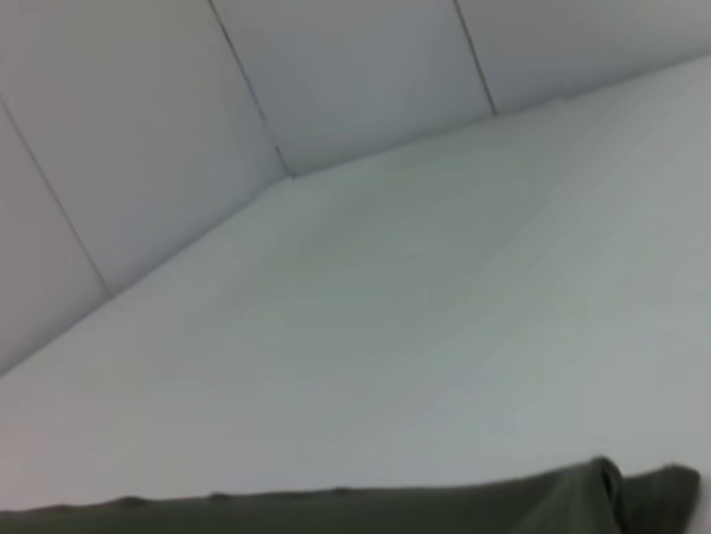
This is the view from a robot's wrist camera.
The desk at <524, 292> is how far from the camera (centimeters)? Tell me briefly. The desk at <524, 292> sits 56.5 centimeters from the camera.
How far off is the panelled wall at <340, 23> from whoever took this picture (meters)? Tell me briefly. Measured from the camera, the panelled wall at <340, 23> is 1.163 meters away.
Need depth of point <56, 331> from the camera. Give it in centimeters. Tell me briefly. Looking through the camera, point <56, 331> is about 103.8 centimeters away.
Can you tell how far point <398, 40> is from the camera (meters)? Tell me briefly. Measured from the camera, point <398, 40> is 1.124 meters away.
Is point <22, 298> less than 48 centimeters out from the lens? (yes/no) no
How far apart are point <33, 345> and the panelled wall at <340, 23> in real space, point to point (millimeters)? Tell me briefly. The distance separating point <33, 345> and the panelled wall at <340, 23> is roughly 564 millimeters.
